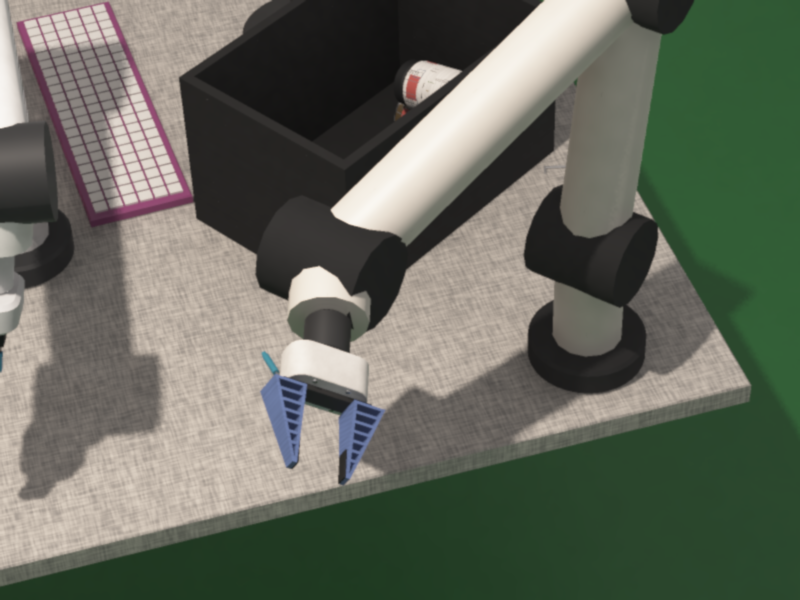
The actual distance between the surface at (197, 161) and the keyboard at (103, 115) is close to 0.25 m.
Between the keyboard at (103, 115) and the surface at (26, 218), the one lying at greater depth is the keyboard at (103, 115).
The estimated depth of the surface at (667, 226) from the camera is 3.58 m.
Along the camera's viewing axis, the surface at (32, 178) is 2.04 m out.
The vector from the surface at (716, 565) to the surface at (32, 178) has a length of 1.39 m.
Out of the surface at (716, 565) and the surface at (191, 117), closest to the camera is the surface at (191, 117).
